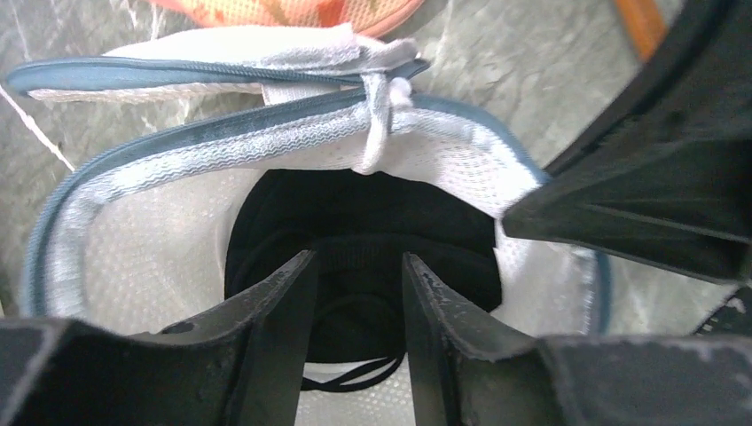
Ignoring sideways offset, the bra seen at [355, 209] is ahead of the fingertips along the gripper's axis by 5.4 cm.
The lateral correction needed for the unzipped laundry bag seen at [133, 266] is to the left.
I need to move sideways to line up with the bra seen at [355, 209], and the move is 0.5 cm to the left.
